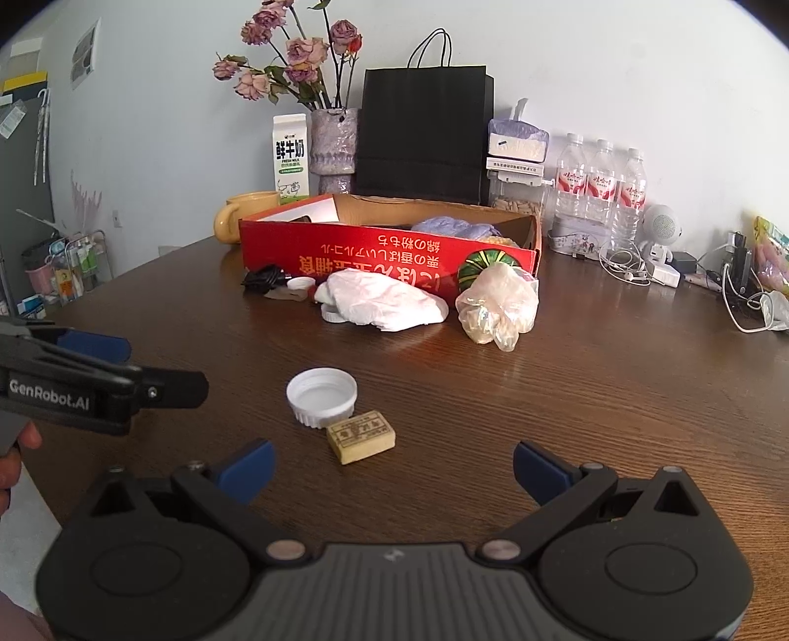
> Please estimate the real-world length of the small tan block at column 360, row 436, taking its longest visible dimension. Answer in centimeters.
3.3 cm
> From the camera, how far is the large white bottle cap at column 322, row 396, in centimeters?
21.1 cm
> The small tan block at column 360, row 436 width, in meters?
0.023 m
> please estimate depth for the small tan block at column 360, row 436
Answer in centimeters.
18.5 cm
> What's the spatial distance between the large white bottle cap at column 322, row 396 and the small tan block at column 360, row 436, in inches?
1.6 in
